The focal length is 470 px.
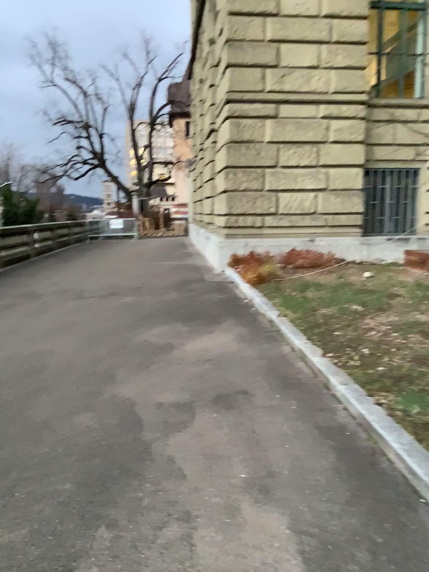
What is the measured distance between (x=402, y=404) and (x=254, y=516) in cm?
140

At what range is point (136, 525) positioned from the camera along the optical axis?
7.11 ft

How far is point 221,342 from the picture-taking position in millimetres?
4812

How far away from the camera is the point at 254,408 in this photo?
3.32 meters

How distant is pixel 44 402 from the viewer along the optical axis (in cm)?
348

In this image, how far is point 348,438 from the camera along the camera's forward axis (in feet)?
9.59

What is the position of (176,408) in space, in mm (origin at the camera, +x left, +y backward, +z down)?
(262, -3336, 912)

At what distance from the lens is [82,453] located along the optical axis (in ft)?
9.05

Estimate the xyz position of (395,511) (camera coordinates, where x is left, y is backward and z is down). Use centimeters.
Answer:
(-86, -223, 109)

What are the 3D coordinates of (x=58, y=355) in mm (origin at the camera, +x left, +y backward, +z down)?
(1482, -4508, 720)

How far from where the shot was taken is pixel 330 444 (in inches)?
112

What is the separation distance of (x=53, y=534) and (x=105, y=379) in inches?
71.5

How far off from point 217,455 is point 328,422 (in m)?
0.84

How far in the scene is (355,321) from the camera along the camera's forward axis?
4.93m

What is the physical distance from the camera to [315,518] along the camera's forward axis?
2189 millimetres

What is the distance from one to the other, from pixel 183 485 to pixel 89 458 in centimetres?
61
